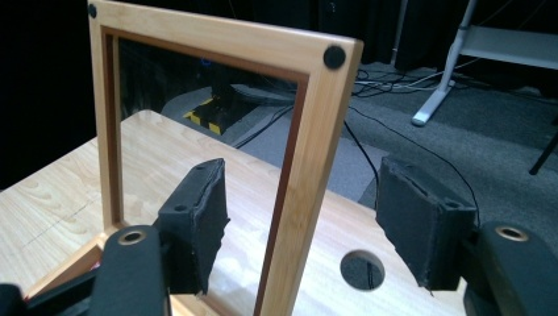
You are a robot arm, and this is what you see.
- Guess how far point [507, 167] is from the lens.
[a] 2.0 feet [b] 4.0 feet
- [b] 4.0 feet
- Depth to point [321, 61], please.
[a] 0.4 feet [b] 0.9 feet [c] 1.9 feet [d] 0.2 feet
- [a] 0.4 feet
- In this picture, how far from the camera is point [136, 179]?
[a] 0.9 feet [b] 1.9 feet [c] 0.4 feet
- [a] 0.9 feet
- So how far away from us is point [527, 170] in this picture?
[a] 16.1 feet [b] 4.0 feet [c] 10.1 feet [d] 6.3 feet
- [b] 4.0 feet
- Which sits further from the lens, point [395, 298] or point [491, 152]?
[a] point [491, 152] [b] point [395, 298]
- [a] point [491, 152]
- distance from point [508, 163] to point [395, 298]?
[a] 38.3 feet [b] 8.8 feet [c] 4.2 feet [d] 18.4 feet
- [c] 4.2 feet
